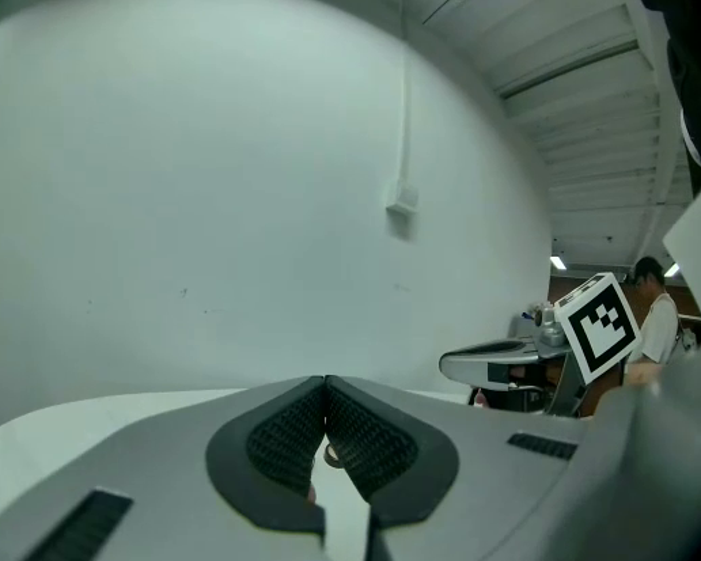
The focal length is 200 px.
The camera is separated from the surface at (268,118) by 42.6 cm.
From the viewpoint of this photo, the surface at (260,277) is 45.8 cm away.
The range from the camera to the surface at (374,323) is 62.2 cm.
The Euclidean distance from the surface at (260,277) to the surface at (324,454) measures 39.6 cm.
The direct distance between the surface at (374,323) and the surface at (355,155) works out to 51.0 cm.
Comparing how far the surface at (324,454) and the surface at (355,155) are from the camera, the farther is the surface at (355,155).
In the real scene, the surface at (151,239) and the surface at (268,118) are separated by 42.3 cm, point to point.
